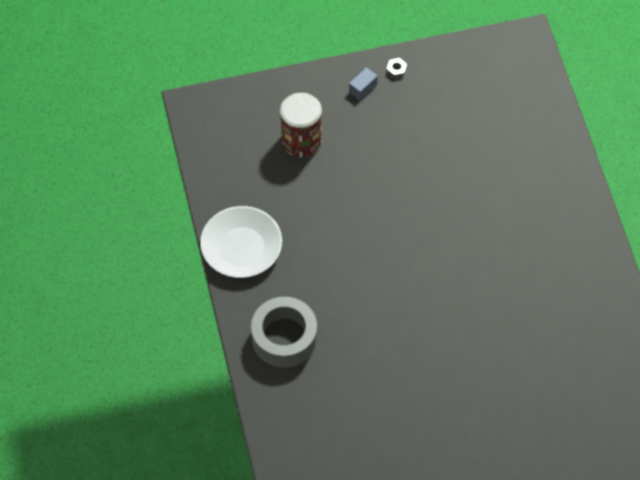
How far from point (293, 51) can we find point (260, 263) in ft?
4.245

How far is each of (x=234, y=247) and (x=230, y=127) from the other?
25.8cm

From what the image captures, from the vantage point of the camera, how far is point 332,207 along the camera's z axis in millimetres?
3524

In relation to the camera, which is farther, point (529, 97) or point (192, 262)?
point (192, 262)

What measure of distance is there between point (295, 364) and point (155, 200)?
3.865 ft

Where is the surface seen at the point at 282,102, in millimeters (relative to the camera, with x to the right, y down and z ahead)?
(-70, -258, 3636)

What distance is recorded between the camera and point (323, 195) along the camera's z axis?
3.537 m

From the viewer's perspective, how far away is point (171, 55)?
183.02 inches

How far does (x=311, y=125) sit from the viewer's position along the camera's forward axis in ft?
11.443

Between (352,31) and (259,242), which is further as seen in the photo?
(352,31)

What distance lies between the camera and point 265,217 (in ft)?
11.447

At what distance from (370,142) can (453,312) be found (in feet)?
1.250

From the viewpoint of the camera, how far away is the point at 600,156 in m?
4.503

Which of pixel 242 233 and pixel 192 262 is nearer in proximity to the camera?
pixel 242 233

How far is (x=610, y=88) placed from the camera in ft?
15.078

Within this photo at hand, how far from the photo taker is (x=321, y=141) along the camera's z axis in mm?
3585

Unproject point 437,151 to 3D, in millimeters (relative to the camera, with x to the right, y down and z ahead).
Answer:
(217, -163, 3582)
